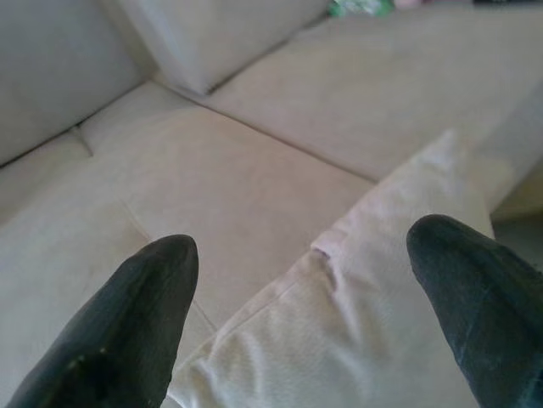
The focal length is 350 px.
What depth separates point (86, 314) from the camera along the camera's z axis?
0.063m

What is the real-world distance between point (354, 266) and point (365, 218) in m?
0.040

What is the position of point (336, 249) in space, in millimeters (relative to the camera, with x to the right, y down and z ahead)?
(46, 32, 258)

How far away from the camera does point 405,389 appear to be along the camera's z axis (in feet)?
0.733

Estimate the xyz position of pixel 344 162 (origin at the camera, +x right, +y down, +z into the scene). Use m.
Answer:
(0.111, -0.068, 0.544)

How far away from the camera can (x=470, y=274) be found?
2.92 inches

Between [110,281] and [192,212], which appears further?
[192,212]

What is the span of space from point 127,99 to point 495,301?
1.094 meters

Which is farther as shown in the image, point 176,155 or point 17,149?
point 17,149

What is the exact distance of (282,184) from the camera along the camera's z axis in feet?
1.730

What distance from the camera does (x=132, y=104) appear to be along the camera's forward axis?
0.965 m

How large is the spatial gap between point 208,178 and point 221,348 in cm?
39.7

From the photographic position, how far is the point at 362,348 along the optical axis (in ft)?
0.726

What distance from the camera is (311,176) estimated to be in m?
0.523

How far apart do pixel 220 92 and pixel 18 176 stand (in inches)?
21.96

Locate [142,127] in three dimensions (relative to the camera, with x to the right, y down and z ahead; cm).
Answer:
(-32.8, -19.6, 86.0)

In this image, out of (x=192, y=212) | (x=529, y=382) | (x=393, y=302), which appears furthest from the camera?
(x=192, y=212)

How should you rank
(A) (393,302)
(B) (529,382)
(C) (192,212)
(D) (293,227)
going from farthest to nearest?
1. (C) (192,212)
2. (D) (293,227)
3. (A) (393,302)
4. (B) (529,382)

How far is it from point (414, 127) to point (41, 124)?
947mm

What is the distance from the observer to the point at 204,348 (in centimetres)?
24.2

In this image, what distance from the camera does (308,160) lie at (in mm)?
557

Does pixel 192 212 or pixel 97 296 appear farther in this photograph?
pixel 192 212

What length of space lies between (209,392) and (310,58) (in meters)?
0.772
